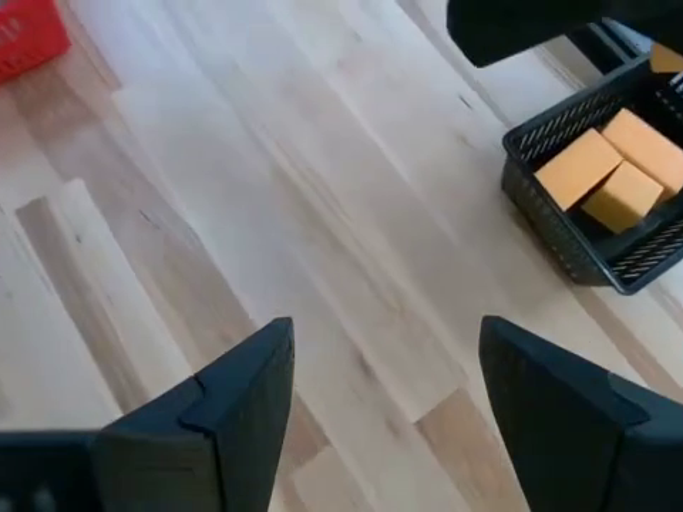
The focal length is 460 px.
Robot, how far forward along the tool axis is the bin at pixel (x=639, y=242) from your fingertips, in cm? 19.7cm.
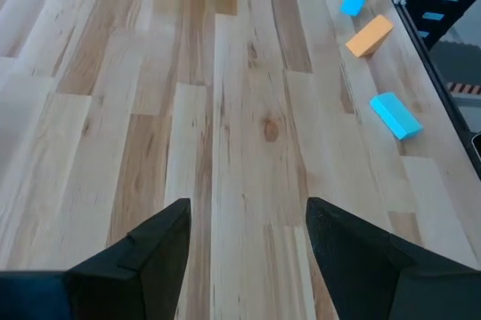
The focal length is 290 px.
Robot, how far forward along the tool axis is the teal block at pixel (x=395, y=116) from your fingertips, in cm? 25.1cm.
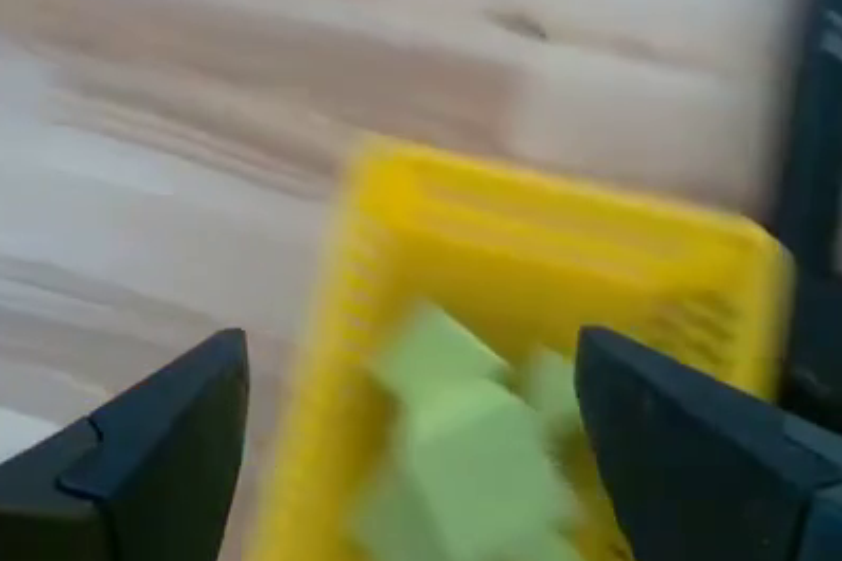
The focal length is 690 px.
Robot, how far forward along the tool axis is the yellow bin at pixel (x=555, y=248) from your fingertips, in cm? 11.0cm.
